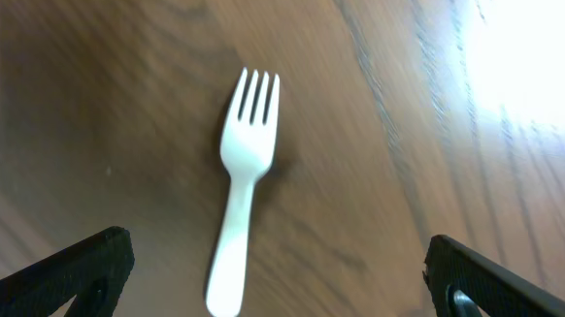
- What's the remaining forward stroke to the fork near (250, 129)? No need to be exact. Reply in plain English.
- Along the gripper's pointing direction, the fork near (250, 129) lies ahead of the fingertips by 7 cm.
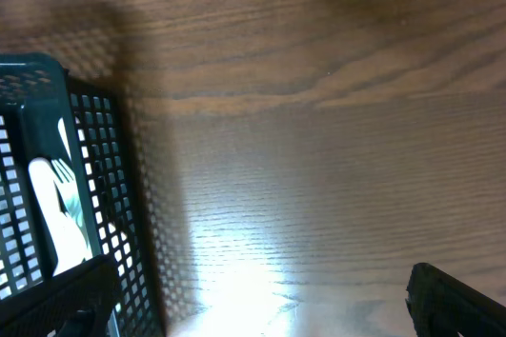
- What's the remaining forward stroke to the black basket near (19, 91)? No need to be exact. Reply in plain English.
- Along the gripper's pointing direction, the black basket near (19, 91) lies ahead of the fingertips by 18 cm.
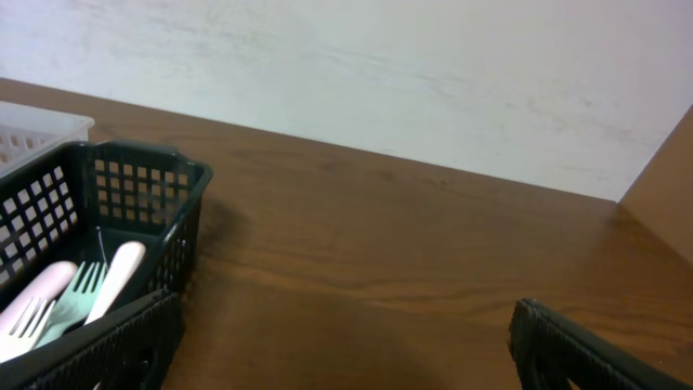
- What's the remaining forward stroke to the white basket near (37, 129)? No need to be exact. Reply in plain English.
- Along the gripper's pointing direction, the white basket near (37, 129) lies ahead of the fingertips by 24 cm.
